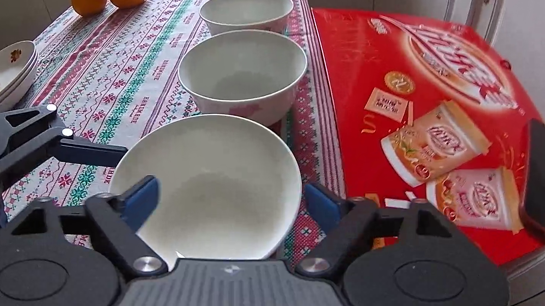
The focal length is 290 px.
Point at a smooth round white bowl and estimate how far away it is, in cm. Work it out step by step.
Pixel: (255, 8)
Opposite edges: (199, 13), (291, 10)
Span in the image = sqrt((291 - 199)^2 + (13 - 10)^2) = 92 px
Real span: about 10.9 cm
Distance from the camera = focal length * real span / span in the image = 290 * 10.9 / 92 = 34.4 cm
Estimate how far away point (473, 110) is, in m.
0.244
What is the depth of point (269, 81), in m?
0.269
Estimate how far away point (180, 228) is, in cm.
16.2
